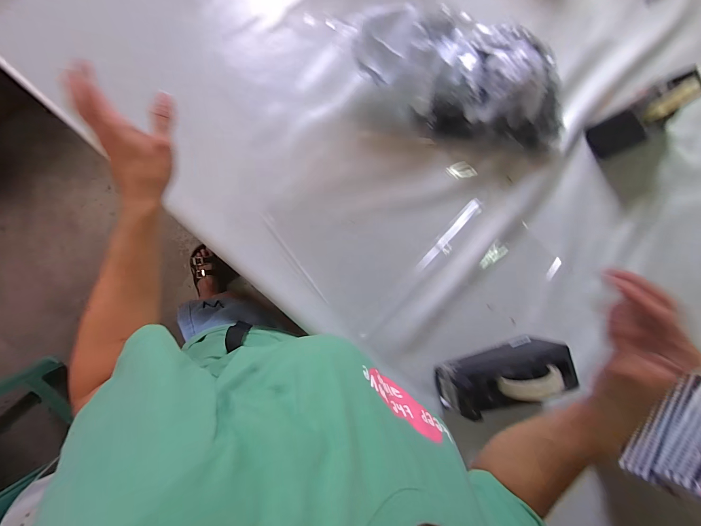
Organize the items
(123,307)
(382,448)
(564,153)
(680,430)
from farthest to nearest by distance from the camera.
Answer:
(564,153) → (680,430) → (123,307) → (382,448)

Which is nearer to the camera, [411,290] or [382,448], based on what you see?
[382,448]

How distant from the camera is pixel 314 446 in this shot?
0.582 feet

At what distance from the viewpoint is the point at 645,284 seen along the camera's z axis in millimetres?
241

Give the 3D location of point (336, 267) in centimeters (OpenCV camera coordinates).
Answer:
(-2.4, 0.8, 51.9)

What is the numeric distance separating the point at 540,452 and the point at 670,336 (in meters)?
0.170

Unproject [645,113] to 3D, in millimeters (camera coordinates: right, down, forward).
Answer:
(526, -267, 535)

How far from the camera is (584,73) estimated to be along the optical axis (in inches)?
24.53

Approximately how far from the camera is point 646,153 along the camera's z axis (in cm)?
59.6

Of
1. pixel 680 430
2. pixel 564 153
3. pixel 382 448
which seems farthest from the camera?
pixel 564 153

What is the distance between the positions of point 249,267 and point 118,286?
206 mm

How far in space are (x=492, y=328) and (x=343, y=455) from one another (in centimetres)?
45.6

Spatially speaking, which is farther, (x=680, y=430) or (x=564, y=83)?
(x=564, y=83)

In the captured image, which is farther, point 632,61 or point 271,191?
point 632,61

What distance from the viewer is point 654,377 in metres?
0.237

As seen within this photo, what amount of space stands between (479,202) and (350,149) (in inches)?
10.21

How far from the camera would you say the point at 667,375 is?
234mm

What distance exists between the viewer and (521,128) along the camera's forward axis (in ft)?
1.801

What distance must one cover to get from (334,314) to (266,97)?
392 millimetres

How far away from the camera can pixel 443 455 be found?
26.0 cm

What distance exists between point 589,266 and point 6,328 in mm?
1841

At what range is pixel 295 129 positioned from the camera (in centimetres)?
52.5

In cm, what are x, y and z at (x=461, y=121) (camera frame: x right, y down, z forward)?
(20.1, -25.5, 54.2)
